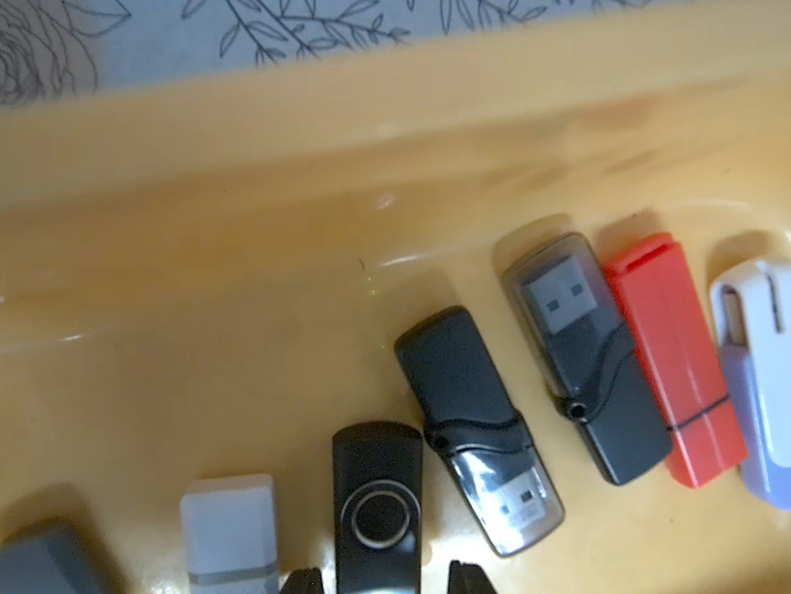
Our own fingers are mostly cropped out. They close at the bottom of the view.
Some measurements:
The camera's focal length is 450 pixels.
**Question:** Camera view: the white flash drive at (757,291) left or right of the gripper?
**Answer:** right

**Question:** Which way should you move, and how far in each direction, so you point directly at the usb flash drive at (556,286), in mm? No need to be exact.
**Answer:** right 38 and up 52

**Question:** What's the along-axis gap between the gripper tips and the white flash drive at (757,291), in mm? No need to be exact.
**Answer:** 31

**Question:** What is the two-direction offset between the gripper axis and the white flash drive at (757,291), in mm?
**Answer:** right 86 and up 49

